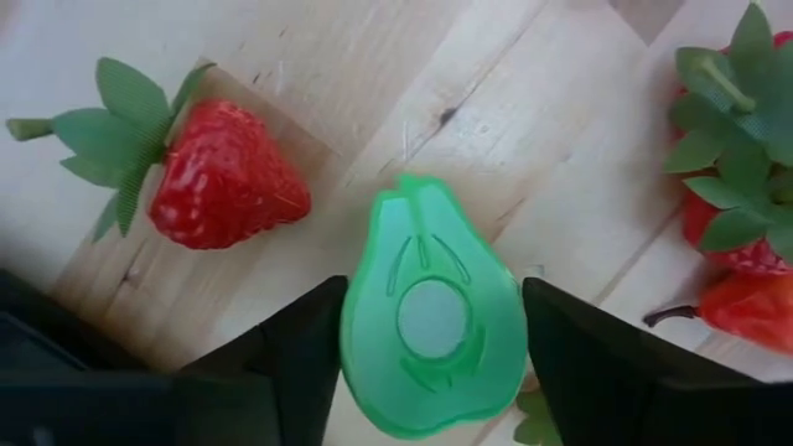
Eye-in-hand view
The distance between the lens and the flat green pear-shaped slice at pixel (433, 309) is 8.6 centimetres.
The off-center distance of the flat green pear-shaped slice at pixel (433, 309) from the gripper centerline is 0.3 centimetres to the left.
